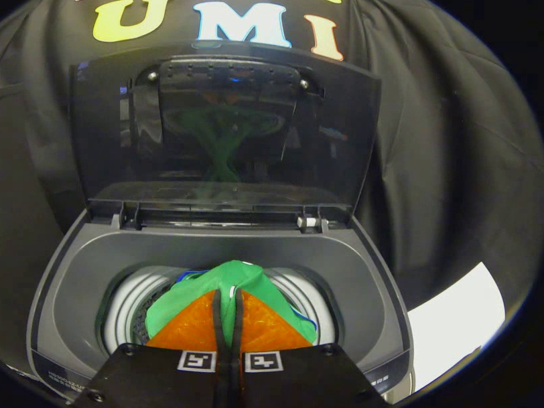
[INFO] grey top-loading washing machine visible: Yes.
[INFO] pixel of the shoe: Shoe not found.
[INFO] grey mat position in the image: Grey mat not visible.
